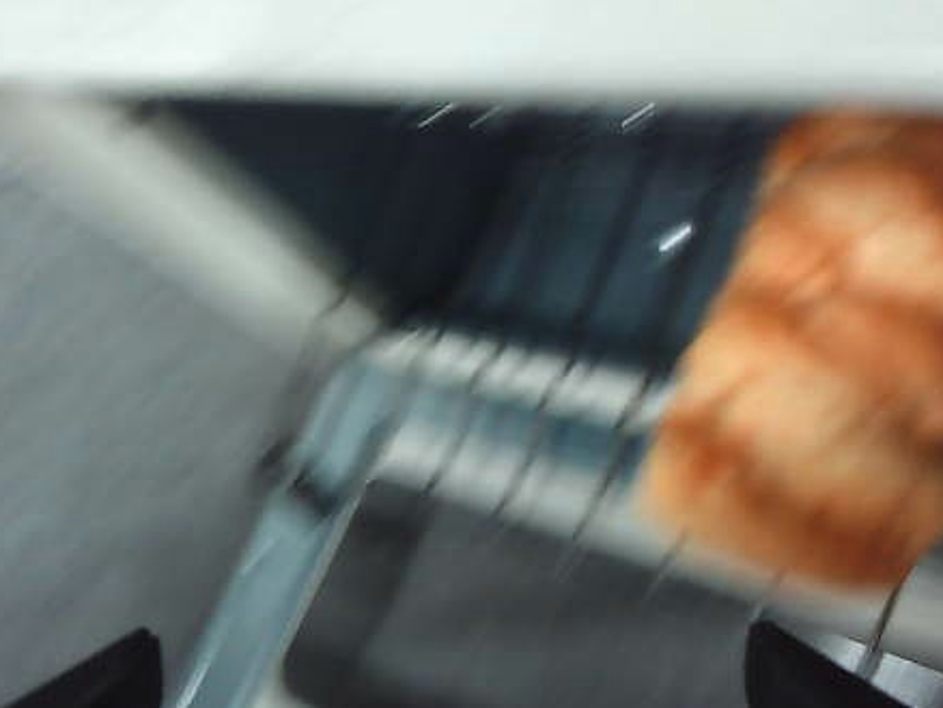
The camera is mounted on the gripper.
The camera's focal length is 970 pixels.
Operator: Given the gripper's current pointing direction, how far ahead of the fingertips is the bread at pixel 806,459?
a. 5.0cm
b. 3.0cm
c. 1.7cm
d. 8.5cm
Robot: a
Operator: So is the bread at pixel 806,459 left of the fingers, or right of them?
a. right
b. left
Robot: a
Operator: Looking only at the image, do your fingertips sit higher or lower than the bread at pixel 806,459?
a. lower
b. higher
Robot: a
